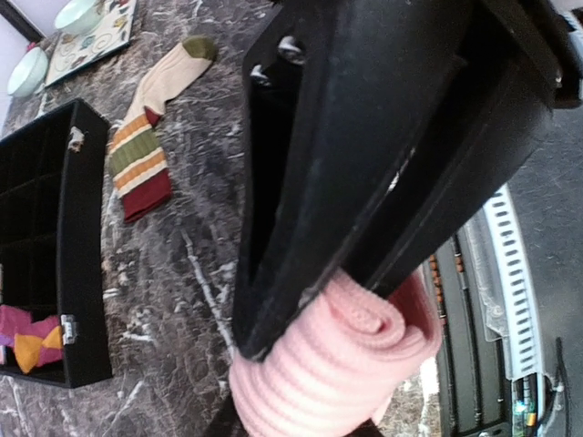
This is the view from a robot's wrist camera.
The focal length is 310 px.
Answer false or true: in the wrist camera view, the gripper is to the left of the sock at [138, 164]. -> false
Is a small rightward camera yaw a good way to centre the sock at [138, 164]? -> no
